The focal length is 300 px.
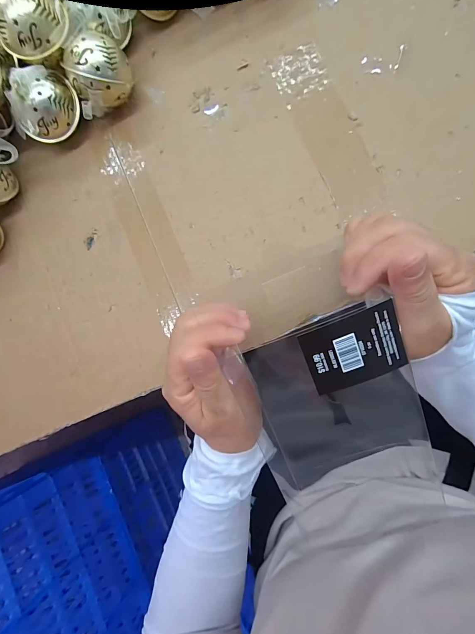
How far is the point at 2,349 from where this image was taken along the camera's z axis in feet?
1.03

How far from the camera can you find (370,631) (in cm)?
16.0

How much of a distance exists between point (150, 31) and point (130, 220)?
0.617ft

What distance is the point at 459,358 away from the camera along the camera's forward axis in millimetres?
191

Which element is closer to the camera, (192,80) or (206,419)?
(206,419)

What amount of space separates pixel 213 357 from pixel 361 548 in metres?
0.18

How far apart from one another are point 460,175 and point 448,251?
0.13m

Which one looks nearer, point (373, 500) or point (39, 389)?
point (373, 500)

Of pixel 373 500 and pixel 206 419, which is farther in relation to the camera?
pixel 373 500

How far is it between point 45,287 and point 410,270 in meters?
0.32

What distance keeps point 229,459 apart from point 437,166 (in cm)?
29.0

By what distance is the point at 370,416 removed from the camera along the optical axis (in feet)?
1.01

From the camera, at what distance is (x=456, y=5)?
0.26 metres

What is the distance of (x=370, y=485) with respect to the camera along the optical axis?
287 millimetres

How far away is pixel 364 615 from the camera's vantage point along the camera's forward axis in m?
0.17

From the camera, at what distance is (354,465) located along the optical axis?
1.007 ft

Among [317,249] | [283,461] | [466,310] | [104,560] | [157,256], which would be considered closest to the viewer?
[466,310]

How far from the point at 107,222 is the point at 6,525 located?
49.6cm

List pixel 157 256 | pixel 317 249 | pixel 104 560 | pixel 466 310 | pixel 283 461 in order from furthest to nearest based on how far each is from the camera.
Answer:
pixel 104 560 > pixel 283 461 > pixel 157 256 > pixel 317 249 > pixel 466 310

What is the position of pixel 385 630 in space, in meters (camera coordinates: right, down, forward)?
(0.079, 0.167, 0.161)

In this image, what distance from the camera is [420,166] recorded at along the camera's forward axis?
0.25m

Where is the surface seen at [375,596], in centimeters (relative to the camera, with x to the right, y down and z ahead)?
(7.9, 16.0, 17.3)

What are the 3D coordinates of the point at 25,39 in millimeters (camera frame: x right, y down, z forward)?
(-172, -225, 245)
